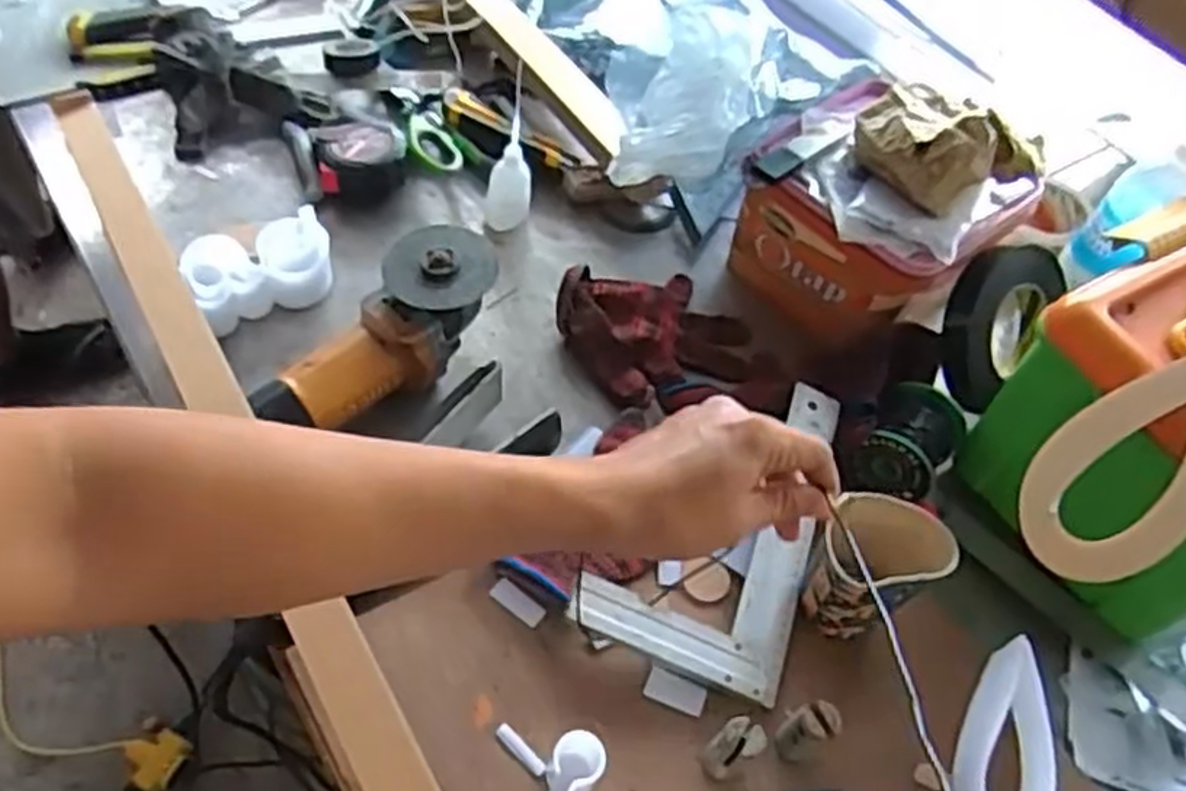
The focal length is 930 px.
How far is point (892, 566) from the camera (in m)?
0.585
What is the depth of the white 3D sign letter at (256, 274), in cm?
77.6
